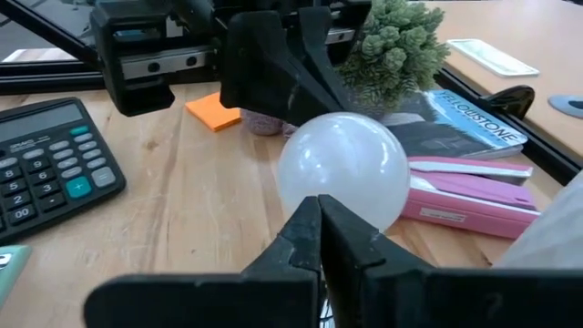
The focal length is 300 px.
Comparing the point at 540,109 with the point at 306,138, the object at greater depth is the point at 540,109.
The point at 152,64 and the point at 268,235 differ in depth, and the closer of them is the point at 152,64.
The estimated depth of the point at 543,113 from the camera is 0.44 metres.
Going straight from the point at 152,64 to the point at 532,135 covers 0.42 metres.
